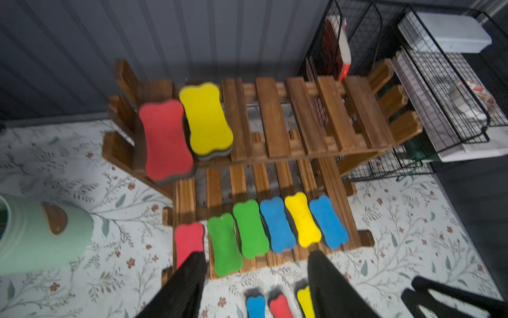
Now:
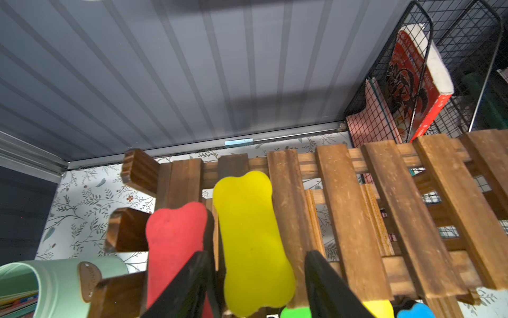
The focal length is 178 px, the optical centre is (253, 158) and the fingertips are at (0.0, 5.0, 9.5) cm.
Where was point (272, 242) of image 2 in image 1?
[220, 119]
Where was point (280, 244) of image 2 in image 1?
[225, 121]
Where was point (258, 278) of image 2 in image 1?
[212, 133]
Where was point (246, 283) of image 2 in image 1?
[203, 137]
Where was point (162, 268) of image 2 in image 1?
[155, 134]
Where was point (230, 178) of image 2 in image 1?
[191, 87]
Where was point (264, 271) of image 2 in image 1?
[215, 132]
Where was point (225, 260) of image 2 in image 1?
[190, 128]
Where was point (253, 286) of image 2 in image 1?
[208, 137]
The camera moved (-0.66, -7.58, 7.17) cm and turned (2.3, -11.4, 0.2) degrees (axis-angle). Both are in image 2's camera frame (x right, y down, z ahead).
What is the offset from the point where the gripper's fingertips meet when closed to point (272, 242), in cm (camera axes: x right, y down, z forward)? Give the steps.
Same point in image 1: (220, 119)
Lens distortion: small, but non-square pixels can throw off triangulation
Depth ≈ 10.2 cm
Right of the camera ≈ 1.1 cm
Down from the camera ≈ 4.5 cm
From the fingertips = (right, down, depth) - fingertips = (1.1, 4.5, 10.2) - (0.0, 5.0, 9.5) = (1.1, -0.5, 0.7) cm
Between the fingers? maybe
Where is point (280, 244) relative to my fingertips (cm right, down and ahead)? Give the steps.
Same point in image 1: (225, 121)
Lens distortion: small, but non-square pixels can throw off triangulation
Depth ≈ 10.2 cm
Right of the camera ≈ 1.6 cm
Down from the camera ≈ 4.6 cm
From the fingertips = (right, down, depth) - fingertips = (1.6, 4.6, 10.2) - (0.0, 5.0, 9.5) = (1.6, -0.4, 0.7) cm
Between the fingers? maybe
